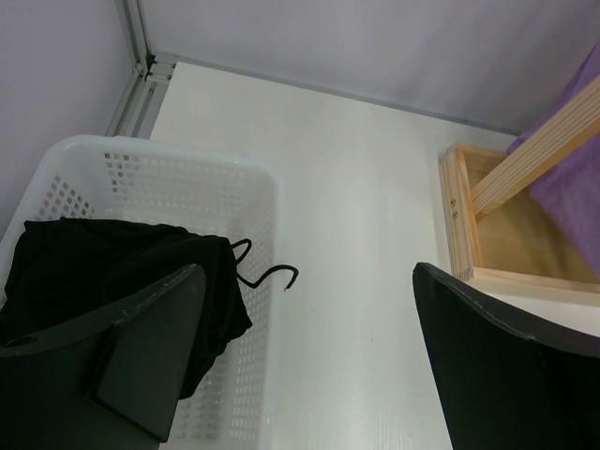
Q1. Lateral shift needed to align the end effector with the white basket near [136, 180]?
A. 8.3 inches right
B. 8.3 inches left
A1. B

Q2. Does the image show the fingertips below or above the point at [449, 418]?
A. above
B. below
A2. A

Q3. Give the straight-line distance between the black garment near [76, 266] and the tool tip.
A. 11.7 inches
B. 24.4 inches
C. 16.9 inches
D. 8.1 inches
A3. A

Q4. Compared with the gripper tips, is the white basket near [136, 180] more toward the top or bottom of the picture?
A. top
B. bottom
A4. A

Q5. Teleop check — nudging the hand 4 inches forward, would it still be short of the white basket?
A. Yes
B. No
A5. A

